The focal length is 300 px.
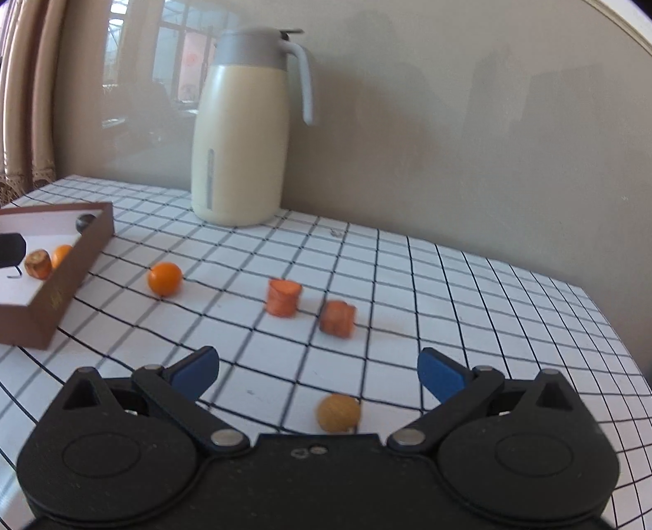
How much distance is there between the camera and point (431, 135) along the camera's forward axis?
424mm

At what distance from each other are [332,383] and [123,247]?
293mm

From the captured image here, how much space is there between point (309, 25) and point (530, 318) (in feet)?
1.74

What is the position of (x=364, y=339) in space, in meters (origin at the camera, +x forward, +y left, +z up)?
(0.261, -0.034, -0.065)

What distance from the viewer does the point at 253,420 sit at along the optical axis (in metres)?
0.17

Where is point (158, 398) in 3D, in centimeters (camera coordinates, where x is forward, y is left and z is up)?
(6.5, 4.3, -3.4)

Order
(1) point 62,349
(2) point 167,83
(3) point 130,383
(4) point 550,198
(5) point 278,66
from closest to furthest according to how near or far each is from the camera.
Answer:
(3) point 130,383 < (1) point 62,349 < (5) point 278,66 < (4) point 550,198 < (2) point 167,83

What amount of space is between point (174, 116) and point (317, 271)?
415mm

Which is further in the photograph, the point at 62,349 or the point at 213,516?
the point at 62,349

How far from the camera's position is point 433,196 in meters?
0.47

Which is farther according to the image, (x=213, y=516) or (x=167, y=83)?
(x=167, y=83)

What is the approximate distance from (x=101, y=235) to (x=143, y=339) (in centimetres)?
17.5

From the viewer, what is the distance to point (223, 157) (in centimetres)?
35.4

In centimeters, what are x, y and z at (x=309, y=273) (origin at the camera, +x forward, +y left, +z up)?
(34.0, 1.8, -1.0)

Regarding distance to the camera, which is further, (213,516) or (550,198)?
(550,198)

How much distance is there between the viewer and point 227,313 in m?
0.26

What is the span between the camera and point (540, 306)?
362mm

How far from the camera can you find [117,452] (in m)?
0.04

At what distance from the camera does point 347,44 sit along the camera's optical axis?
383 mm

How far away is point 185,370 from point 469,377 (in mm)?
96

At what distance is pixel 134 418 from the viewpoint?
5.3cm

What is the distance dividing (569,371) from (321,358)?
0.28 m

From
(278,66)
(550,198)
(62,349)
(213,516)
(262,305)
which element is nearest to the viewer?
(213,516)
